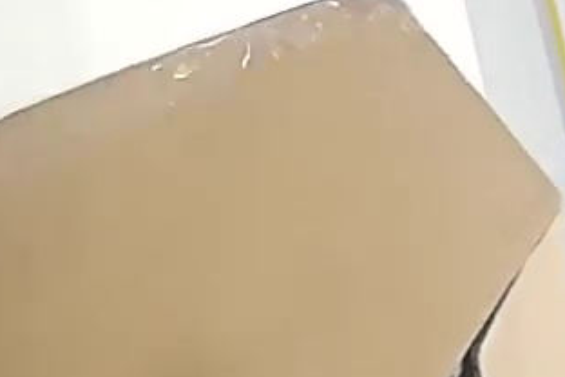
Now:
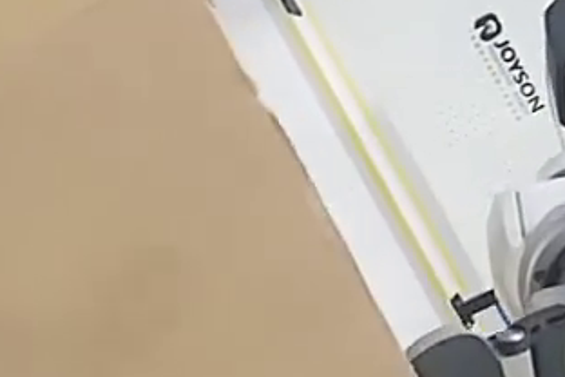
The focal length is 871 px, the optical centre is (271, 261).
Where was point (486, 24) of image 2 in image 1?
out of view
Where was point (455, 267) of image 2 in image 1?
out of view
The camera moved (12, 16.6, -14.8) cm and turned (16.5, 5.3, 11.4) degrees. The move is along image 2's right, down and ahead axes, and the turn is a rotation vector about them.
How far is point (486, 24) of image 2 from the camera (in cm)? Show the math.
Match in image 1: out of view, so can't triangulate
Depth by eye ≈ 305.3 cm
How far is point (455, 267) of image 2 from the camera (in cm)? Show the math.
Match in image 1: out of view, so can't triangulate
Depth by eye ≈ 335.0 cm
